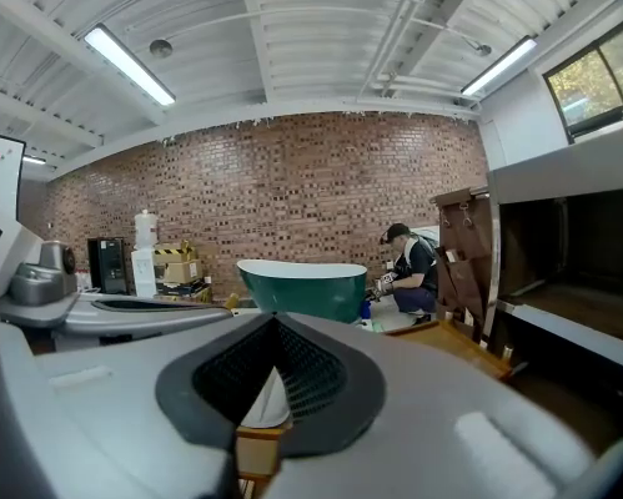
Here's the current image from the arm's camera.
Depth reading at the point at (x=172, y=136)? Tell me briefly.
From the lens, the point at (x=172, y=136) is about 6.1 feet away.
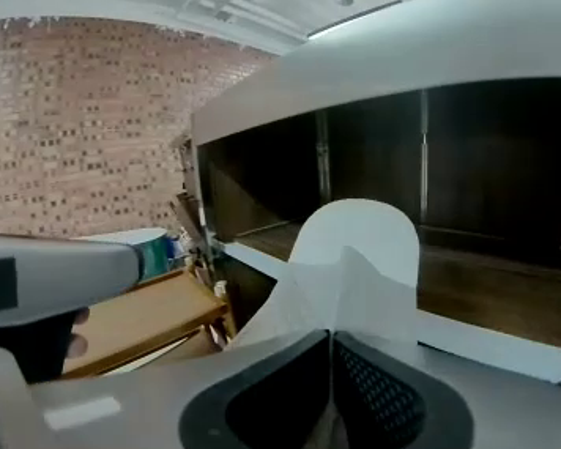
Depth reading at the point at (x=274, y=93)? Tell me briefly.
From the lens, the point at (x=274, y=93) is about 0.9 feet away.
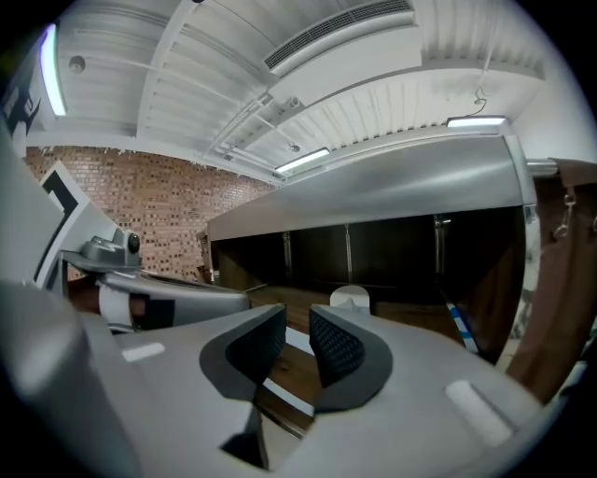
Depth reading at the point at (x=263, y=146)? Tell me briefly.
From the lens, the point at (x=263, y=146) is about 8.4 feet away.
